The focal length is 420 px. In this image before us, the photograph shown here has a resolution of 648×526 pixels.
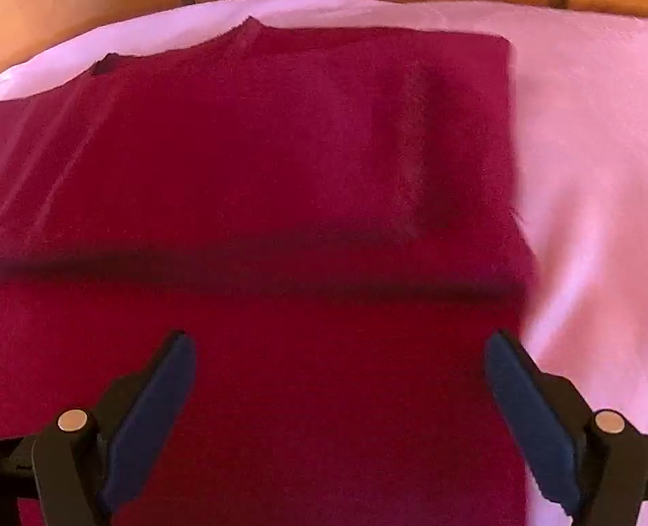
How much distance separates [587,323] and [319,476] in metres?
0.103

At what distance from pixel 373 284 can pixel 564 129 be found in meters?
0.138

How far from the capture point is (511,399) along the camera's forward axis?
3.66 inches

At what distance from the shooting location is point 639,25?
9.10 inches

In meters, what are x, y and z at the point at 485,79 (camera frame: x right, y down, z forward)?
(0.075, -0.084, 0.173)

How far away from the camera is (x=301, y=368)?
5.06 inches

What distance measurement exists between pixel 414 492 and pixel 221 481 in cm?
5.5

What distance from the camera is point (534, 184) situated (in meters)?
0.166

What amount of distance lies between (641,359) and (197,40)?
1.177ft

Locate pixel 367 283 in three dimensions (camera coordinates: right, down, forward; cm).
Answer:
(1.4, 0.7, 13.8)

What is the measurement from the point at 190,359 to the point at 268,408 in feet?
0.100

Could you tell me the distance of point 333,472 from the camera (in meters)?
0.109

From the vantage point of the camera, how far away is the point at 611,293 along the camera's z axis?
132 mm

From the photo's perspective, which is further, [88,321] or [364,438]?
[88,321]

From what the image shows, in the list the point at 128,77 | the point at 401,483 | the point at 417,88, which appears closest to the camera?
the point at 401,483

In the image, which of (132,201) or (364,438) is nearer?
(364,438)

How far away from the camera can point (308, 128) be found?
163 millimetres

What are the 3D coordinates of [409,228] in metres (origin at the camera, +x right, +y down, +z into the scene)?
(0.029, -0.011, 0.140)

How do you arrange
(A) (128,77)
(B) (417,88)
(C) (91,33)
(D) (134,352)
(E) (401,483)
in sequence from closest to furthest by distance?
1. (E) (401,483)
2. (D) (134,352)
3. (B) (417,88)
4. (A) (128,77)
5. (C) (91,33)

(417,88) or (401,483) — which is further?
(417,88)

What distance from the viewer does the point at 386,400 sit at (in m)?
0.119

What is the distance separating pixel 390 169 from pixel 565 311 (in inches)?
3.23

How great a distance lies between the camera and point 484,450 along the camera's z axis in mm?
106
